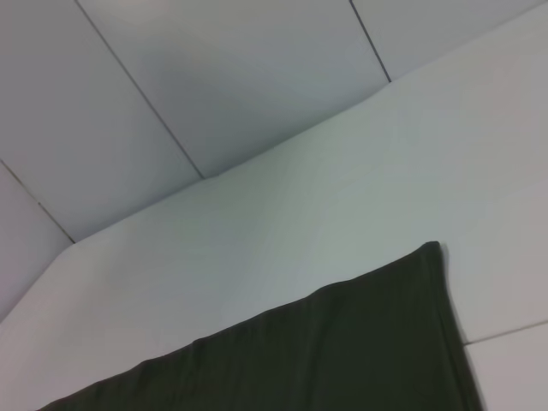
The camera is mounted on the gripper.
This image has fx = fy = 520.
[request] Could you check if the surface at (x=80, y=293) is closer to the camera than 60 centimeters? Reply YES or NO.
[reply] NO
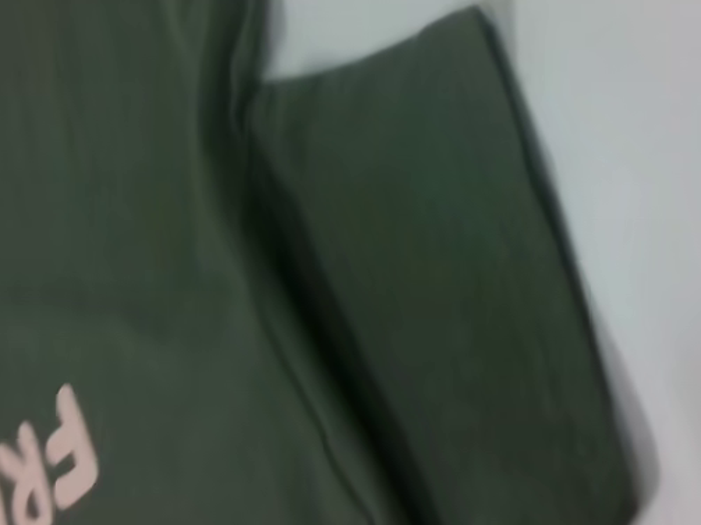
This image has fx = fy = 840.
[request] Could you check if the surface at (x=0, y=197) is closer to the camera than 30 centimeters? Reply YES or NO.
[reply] NO
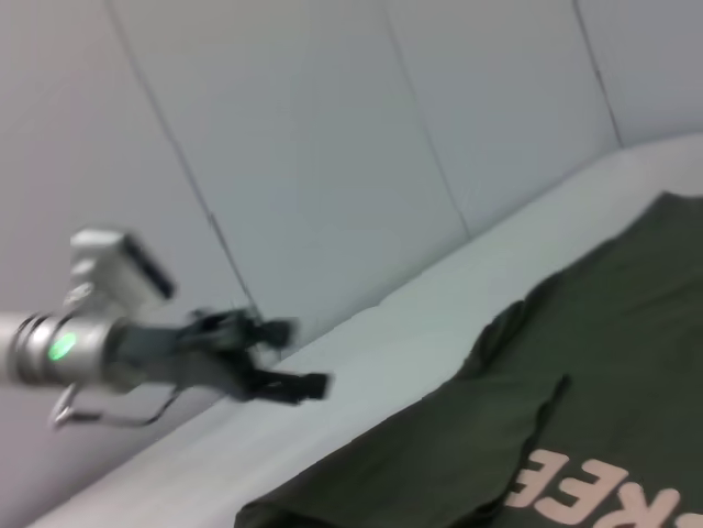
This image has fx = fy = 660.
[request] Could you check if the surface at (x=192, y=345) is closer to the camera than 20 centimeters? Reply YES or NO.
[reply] NO
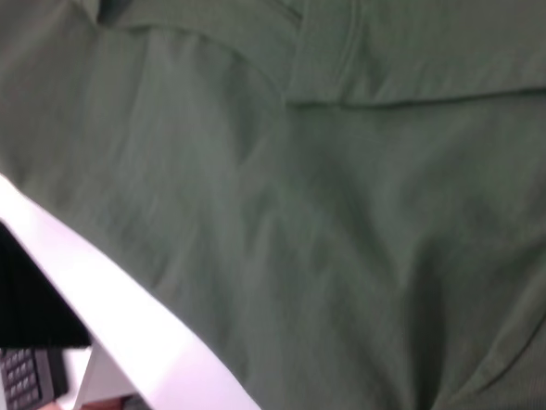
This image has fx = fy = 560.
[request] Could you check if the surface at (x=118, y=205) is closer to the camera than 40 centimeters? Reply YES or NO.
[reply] YES
